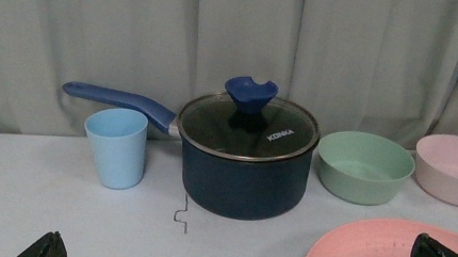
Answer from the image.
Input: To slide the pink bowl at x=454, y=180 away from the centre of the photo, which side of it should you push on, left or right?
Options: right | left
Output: left
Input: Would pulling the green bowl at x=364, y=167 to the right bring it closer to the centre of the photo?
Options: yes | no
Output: no
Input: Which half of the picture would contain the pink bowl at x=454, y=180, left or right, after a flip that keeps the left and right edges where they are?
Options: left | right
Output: right
